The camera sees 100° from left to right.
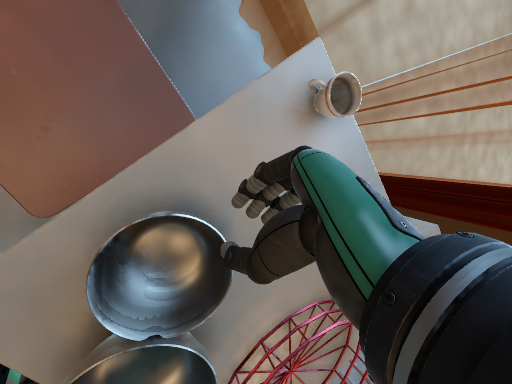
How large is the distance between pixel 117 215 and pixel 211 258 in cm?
13.4

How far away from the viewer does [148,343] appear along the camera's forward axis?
23.4 cm

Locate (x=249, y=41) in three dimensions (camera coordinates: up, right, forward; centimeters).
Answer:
(71.5, -3.1, 102.3)

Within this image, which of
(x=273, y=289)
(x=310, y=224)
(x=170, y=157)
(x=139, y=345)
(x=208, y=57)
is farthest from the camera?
(x=208, y=57)

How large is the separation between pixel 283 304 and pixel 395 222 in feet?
1.211

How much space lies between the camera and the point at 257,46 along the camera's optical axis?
1.041 metres

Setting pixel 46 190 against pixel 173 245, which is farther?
pixel 46 190

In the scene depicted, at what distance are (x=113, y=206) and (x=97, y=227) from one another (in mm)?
31

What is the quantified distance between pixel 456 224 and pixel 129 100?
1316mm

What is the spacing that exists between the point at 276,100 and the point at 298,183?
24.9 centimetres

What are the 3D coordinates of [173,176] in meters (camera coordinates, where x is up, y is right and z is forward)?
(0.021, -0.111, 0.290)

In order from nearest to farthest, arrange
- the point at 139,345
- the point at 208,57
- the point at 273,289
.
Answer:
the point at 139,345
the point at 273,289
the point at 208,57

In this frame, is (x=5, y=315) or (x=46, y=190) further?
(x=46, y=190)

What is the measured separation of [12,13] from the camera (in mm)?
412

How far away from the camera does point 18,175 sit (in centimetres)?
45.2

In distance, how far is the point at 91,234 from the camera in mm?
265

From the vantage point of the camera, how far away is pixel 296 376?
430mm

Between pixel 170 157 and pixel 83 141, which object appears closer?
pixel 170 157

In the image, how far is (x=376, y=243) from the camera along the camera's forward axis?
2.88 inches

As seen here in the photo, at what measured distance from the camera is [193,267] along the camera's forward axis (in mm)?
314

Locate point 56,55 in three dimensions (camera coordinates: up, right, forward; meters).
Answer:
(0.282, -0.412, 0.445)

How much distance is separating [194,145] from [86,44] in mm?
410

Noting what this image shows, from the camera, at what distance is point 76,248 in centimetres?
26.1
